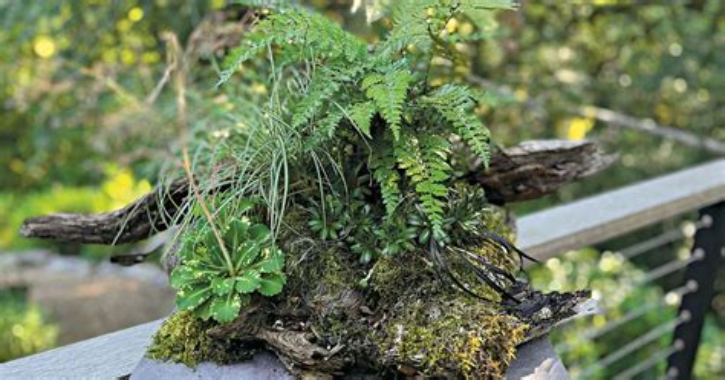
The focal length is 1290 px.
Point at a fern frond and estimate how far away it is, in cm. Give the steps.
Location: (297, 40)
Endpoints: (225, 58), (363, 40)
Size in pixels = sqrt((363 - 225)**2 + (58 - 40)**2) = 139 px
True size ~ 12.8 cm
Depth = focal length * true size / size in pixels = 1290 * 12.8 / 139 = 118.8 cm
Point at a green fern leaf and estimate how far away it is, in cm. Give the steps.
Location: (427, 173)
Endpoints: (418, 138), (441, 235)
Size in pixels = sqrt((441 - 418)**2 + (235 - 138)**2) = 100 px
True size ~ 9.0 cm
Depth = focal length * true size / size in pixels = 1290 * 9.0 / 100 = 116.1 cm
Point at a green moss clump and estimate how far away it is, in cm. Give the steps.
Location: (193, 342)
Endpoints: (153, 336), (253, 353)
Size in pixels = sqrt((253 - 153)**2 + (353 - 336)**2) = 101 px
True size ~ 9.1 cm
Depth = focal length * true size / size in pixels = 1290 * 9.1 / 101 = 116.2 cm
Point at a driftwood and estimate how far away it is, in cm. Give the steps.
Location: (497, 183)
Endpoints: (20, 229), (612, 160)
Size in pixels = sqrt((612 - 20)**2 + (229 - 160)**2) = 596 px
True size ~ 66.4 cm
Depth = focal length * true size / size in pixels = 1290 * 66.4 / 596 = 143.7 cm
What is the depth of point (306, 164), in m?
1.246
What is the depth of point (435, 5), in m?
1.226
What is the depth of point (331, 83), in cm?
117.8
